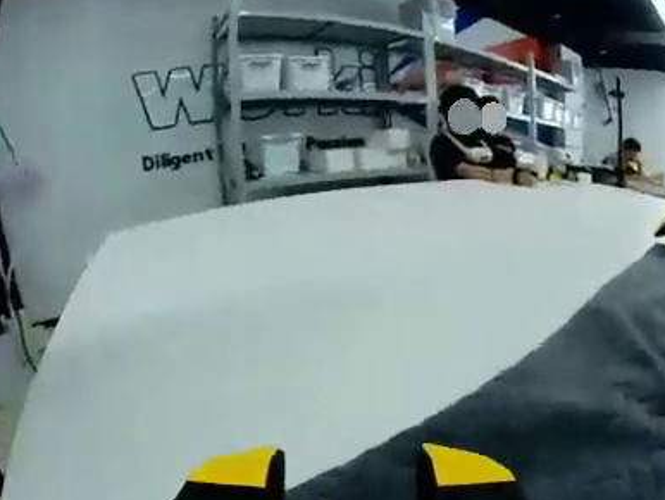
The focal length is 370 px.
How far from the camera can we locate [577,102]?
4.099 metres

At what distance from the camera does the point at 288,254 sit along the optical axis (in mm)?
557

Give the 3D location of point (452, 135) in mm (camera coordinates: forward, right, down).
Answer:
(1796, 620, -616)

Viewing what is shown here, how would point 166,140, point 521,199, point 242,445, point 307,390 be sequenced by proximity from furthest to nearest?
1. point 166,140
2. point 521,199
3. point 307,390
4. point 242,445

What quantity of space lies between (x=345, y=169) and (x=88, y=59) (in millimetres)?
2077

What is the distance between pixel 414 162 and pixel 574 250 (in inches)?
93.33

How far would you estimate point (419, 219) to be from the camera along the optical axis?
29.43 inches

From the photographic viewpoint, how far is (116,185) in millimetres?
2254

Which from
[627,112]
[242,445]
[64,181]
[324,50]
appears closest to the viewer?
[242,445]

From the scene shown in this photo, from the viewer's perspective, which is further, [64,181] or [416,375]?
[64,181]

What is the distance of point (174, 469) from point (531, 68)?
13.839 ft

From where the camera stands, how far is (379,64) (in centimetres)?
304.6

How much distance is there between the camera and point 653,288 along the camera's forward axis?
12.84 inches

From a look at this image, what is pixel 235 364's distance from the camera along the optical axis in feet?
0.901

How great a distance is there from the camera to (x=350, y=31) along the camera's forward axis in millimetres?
2448

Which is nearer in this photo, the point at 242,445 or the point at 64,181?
the point at 242,445

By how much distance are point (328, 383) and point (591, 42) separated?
5956mm

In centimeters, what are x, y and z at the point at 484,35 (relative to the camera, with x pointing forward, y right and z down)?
(367.8, 182.0, -270.9)

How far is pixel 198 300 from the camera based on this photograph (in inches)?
15.85

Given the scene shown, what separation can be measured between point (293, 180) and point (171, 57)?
1357mm

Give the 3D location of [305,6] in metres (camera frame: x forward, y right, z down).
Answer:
(2.596, -0.243, -2.075)

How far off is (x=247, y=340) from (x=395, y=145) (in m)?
2.557

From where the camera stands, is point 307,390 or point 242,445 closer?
point 242,445
